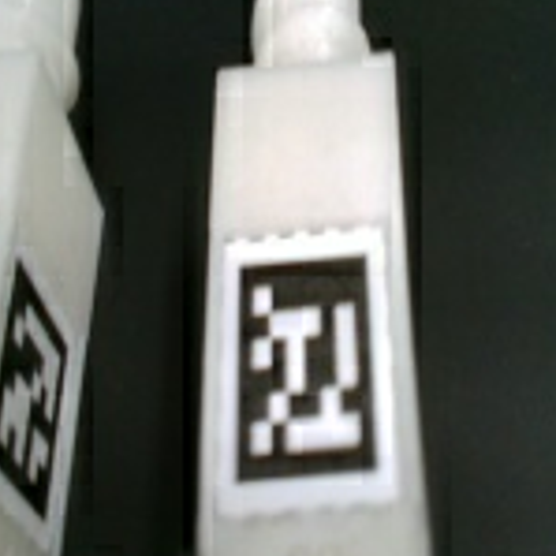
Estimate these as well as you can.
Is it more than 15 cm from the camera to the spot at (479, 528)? No
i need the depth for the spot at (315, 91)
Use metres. Along the camera's viewing axis, the spot at (315, 91) is 0.096 m out.
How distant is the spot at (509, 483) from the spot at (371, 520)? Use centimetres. The spot at (371, 520) and the spot at (509, 483) are 4.3 cm apart.
